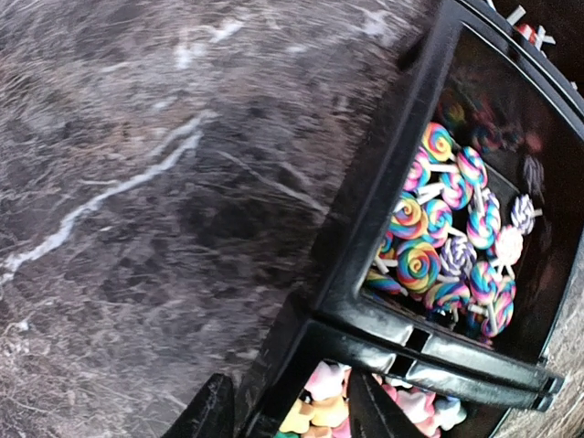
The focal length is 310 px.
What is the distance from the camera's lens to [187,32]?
150mm

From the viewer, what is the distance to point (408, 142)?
94 mm

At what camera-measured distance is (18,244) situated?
0.14 metres

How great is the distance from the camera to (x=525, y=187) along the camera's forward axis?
16.3 cm

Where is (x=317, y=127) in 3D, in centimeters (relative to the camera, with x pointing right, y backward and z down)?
(1.4, -16.0, -4.8)

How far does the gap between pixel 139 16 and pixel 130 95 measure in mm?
53

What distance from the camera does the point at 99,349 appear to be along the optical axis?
14.7cm

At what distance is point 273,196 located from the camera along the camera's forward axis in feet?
0.52

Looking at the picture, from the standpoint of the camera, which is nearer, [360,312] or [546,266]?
[360,312]

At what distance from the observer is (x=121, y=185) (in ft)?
0.48

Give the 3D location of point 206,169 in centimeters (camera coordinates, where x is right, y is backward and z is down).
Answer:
(-4.3, -15.3, -2.5)

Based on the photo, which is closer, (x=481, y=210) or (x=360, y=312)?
(x=360, y=312)

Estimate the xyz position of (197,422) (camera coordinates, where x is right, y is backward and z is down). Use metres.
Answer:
(-0.022, -0.061, 0.048)

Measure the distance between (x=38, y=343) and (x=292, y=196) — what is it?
0.600 ft

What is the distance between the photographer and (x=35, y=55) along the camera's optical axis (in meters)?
0.14

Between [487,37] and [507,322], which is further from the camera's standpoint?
[507,322]

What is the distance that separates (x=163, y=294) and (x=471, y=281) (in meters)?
0.17

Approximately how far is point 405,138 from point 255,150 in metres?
0.08

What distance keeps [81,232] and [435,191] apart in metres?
0.19

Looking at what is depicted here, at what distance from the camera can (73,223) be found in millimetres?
144

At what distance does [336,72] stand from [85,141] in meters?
0.14
